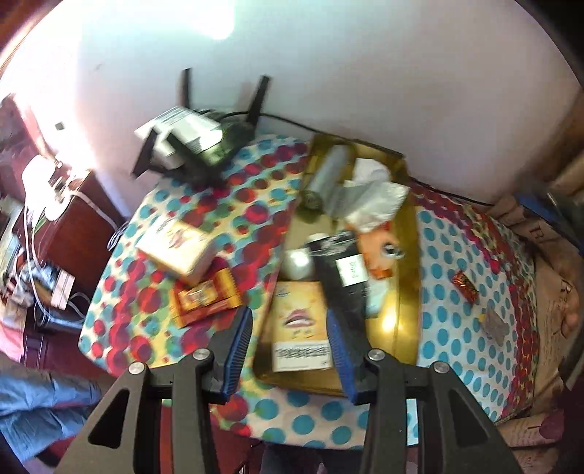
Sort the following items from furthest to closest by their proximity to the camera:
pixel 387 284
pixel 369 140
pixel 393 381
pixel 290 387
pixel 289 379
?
pixel 369 140 → pixel 387 284 → pixel 289 379 → pixel 290 387 → pixel 393 381

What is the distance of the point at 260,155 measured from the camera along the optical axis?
339mm

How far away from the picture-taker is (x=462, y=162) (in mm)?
313

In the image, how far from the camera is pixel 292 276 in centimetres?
21.6

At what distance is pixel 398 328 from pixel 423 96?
1.157 ft

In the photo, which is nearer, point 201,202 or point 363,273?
point 363,273

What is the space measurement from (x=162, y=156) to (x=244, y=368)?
0.928ft

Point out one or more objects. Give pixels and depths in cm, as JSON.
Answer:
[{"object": "yellow box", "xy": [301, 328], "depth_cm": 19.4}, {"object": "dotted cloth", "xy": [449, 328], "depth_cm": 24.2}, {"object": "gold tray", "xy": [400, 291], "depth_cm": 25.1}]

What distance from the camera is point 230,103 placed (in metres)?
0.34

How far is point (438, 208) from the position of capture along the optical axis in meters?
0.34

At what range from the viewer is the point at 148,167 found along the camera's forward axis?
289mm

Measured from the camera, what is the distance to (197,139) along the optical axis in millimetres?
260

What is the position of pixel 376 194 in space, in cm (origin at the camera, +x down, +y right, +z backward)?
(-5.9, 9.3, -21.7)

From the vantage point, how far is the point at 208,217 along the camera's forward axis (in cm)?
28.1

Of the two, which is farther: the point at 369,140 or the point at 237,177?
the point at 369,140

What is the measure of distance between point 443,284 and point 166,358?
0.38m

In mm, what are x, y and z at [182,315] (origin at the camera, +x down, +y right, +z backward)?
(69, -113, -215)

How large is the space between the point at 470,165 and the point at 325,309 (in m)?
0.41
